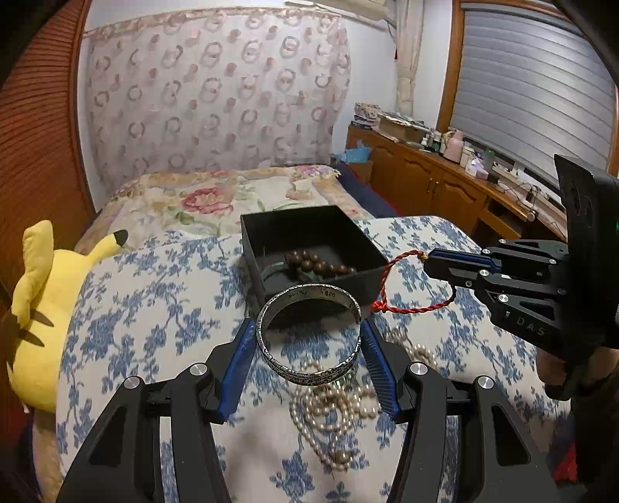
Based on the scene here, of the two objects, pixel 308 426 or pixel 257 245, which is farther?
pixel 257 245

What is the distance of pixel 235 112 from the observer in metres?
1.600

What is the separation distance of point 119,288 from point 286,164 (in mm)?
2085

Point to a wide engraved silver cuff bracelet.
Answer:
[310,341]

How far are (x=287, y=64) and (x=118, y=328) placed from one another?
2140 millimetres

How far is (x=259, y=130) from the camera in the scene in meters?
1.789

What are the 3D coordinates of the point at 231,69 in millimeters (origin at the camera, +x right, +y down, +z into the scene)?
(-615, -1538, 1340)

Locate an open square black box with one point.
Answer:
[310, 247]

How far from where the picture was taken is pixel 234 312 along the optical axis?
0.765 ft

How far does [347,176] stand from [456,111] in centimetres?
123.4

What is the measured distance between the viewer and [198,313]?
0.737 feet

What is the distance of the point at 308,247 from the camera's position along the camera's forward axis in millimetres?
326

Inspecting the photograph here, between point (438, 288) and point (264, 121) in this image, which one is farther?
point (264, 121)

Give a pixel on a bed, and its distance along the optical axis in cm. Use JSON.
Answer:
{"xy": [217, 201], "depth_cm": 100.3}

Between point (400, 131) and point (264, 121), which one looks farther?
point (264, 121)

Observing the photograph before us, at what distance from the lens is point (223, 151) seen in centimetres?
178.4

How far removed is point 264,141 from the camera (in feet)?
6.123

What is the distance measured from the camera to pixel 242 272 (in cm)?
27.7

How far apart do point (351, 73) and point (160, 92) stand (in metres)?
1.682

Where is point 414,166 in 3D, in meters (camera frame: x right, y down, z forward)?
(0.744, -0.687, 1.468)
